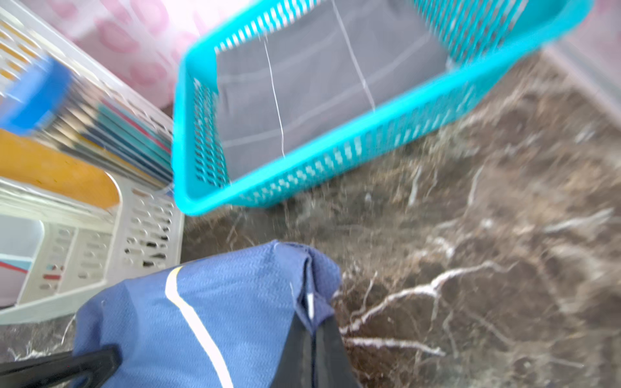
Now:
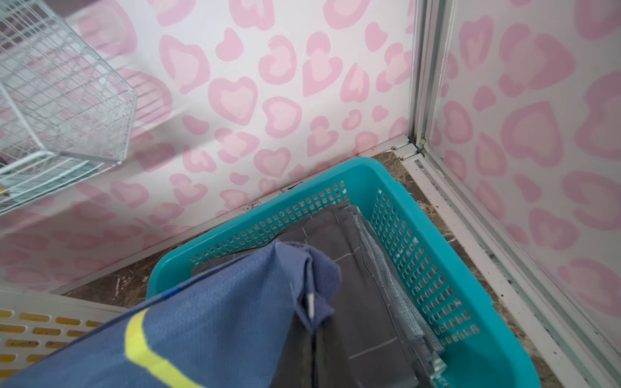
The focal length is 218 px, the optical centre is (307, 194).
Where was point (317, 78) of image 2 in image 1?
out of view
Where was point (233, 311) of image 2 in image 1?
moved
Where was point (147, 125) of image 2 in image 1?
out of view
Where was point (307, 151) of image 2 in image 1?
out of view
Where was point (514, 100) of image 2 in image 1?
out of view
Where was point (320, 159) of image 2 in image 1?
out of view
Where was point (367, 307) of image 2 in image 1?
[399, 19]
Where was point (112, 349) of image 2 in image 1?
moved
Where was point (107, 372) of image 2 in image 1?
moved
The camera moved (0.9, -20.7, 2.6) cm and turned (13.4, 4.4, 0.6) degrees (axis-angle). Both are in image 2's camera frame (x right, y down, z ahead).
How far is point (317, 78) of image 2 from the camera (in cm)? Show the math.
In image 1: out of view, so can't triangulate
Estimated depth ≈ 33.6 cm
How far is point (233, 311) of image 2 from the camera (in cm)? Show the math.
In image 1: it moved, so can't triangulate
Estimated depth ≈ 10.9 cm
